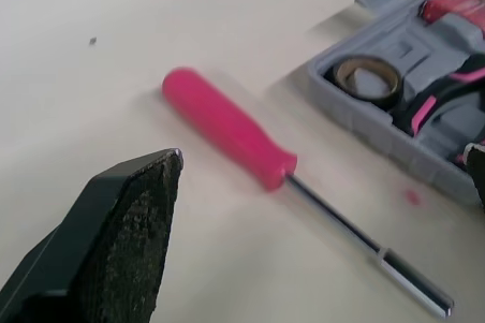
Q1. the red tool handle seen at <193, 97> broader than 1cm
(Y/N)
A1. Y

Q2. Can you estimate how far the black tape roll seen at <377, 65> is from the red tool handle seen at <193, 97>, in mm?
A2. 110mm

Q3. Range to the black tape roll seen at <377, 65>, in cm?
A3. 25.3cm

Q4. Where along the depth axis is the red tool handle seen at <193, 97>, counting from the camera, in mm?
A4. 216mm

